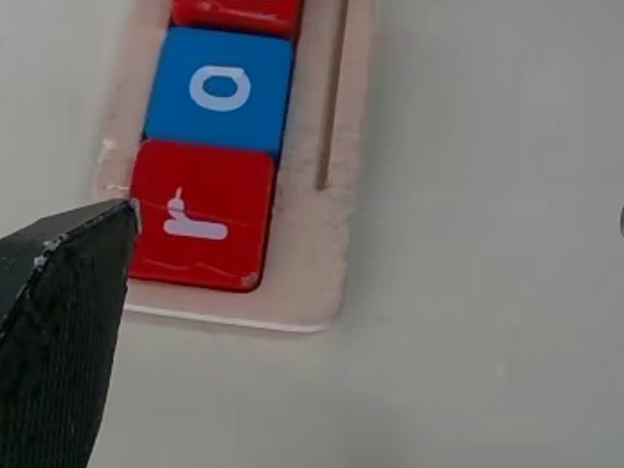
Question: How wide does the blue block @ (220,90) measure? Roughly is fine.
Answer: 3 cm.

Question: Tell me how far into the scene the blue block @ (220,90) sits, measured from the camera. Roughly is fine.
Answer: 16 cm.

